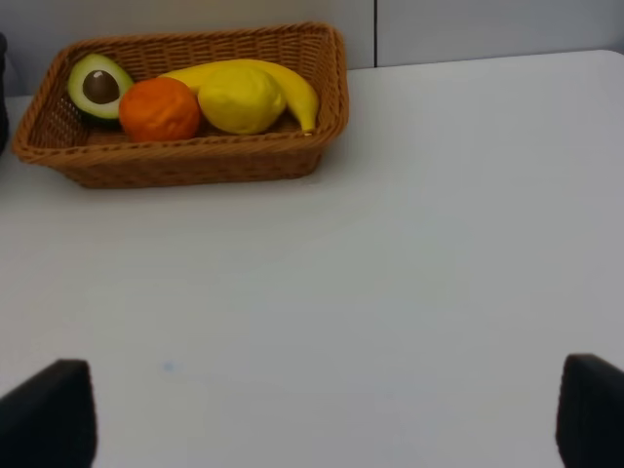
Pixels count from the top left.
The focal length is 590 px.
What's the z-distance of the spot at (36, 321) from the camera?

~46.9 centimeters

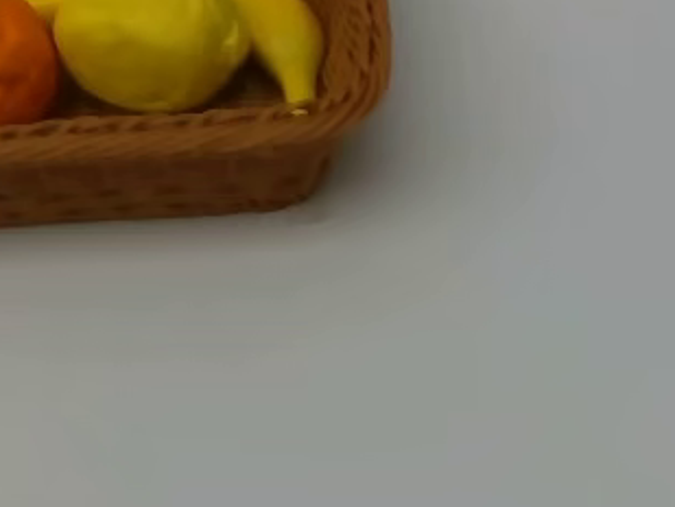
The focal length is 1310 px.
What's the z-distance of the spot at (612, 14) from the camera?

~64.4 centimeters

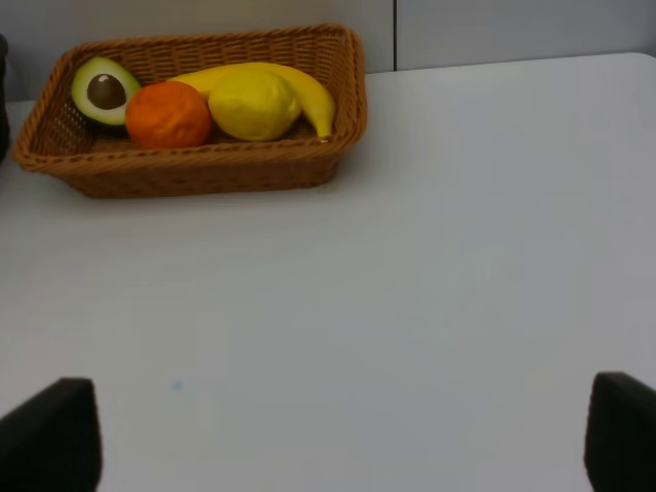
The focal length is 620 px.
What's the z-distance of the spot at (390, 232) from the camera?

~51.1 centimeters

